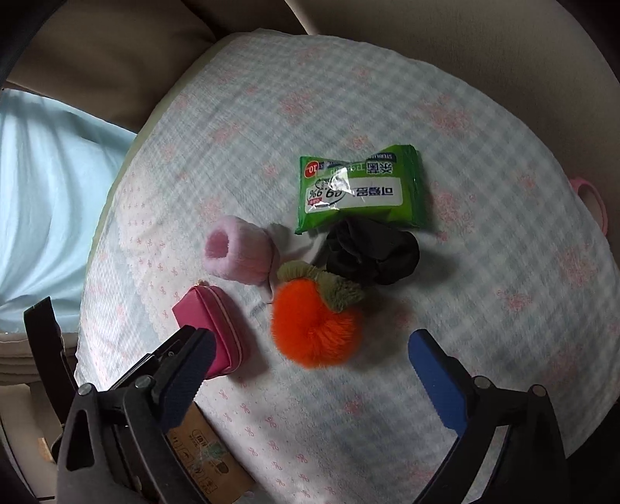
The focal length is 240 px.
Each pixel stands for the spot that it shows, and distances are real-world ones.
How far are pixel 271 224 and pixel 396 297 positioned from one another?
0.455 feet

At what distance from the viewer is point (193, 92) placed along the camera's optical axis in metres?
0.335

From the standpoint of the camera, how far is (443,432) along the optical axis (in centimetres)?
15.5

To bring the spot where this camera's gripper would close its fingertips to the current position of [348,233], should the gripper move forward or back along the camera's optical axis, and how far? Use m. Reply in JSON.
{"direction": "forward", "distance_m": 0.042}

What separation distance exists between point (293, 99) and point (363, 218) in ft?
0.634

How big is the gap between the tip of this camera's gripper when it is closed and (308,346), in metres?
0.040

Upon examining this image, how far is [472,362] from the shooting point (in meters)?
0.154

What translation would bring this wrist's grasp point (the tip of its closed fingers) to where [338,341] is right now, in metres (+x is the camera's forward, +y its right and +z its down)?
(0.027, 0.018, 0.015)

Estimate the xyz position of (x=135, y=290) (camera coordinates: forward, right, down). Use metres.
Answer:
(0.369, -0.344, 0.048)

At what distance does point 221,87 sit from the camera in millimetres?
300

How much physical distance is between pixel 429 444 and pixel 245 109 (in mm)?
454

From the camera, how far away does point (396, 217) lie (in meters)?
0.166

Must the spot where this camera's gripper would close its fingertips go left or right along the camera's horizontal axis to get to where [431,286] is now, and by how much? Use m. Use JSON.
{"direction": "right", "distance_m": 0.097}

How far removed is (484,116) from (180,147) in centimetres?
43.5

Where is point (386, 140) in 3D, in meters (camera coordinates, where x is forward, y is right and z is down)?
(0.195, 0.071, -0.118)

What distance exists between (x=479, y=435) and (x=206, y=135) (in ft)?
1.363

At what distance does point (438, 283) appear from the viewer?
17.4cm

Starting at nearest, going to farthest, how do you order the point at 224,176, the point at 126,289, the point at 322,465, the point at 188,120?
1. the point at 322,465
2. the point at 224,176
3. the point at 188,120
4. the point at 126,289

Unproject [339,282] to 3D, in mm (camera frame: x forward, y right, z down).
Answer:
(158, 19, 11)

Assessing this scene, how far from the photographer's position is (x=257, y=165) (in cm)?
25.5

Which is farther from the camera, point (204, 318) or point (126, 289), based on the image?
point (126, 289)

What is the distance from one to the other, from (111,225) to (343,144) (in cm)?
59.1

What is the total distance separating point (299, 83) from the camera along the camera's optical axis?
238mm

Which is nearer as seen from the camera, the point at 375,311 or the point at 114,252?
the point at 375,311

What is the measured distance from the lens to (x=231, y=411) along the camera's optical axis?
0.867ft

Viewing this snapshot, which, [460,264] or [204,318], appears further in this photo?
[204,318]

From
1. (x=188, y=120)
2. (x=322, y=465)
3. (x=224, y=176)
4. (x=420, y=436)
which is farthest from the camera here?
(x=188, y=120)
